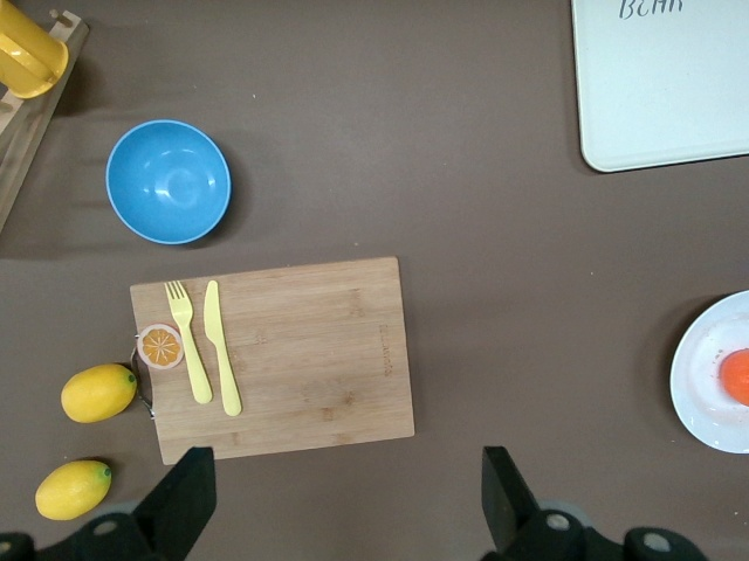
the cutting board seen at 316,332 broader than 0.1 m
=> Yes.
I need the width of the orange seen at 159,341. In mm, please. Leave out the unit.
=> 55
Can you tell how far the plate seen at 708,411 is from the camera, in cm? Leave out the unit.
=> 61.2
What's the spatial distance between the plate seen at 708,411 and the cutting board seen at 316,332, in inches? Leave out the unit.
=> 21.3
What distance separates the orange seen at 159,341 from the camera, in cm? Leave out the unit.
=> 55.5
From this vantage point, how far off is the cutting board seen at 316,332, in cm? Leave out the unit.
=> 56.7
